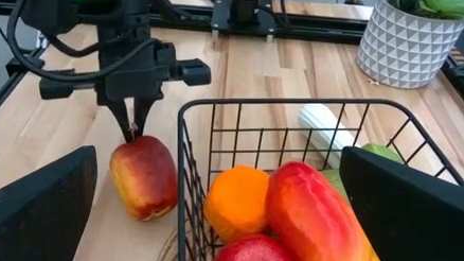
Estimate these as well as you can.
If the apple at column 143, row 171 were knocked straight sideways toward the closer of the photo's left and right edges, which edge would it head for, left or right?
left
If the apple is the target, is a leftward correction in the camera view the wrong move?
no
